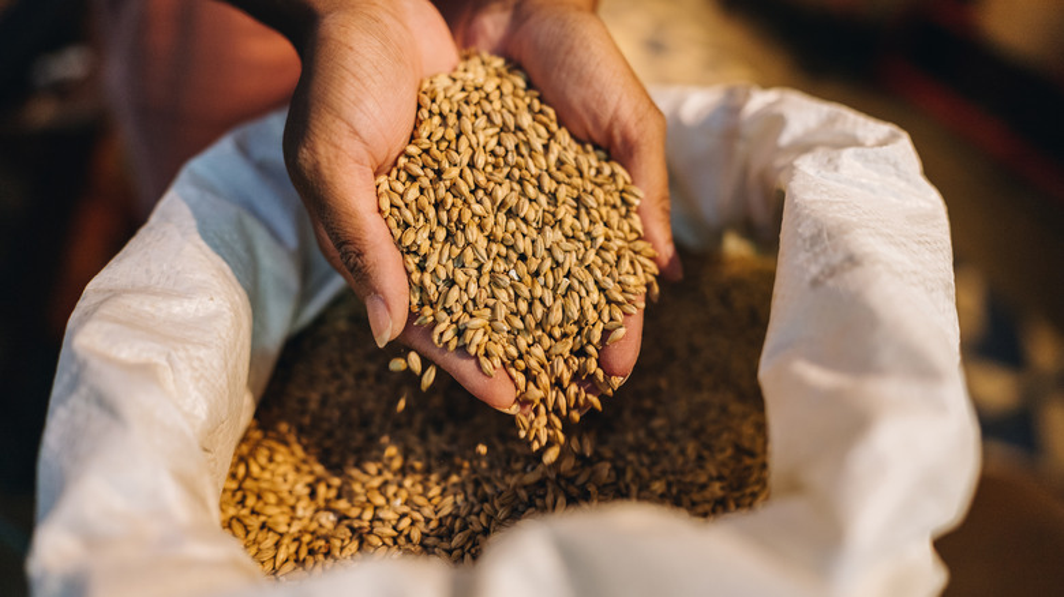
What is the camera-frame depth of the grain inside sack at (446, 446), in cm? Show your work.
Edge pixels: (227, 477), (765, 415)
True size across the view ≈ 24.6 cm
Size in the image = √((765 − 227)² + (477 − 415)²) = 542 px
Focal length ≈ 1280 px
Depth = focal length × true size / size in the image = 1280 × 24.6 / 542 = 58.1 cm
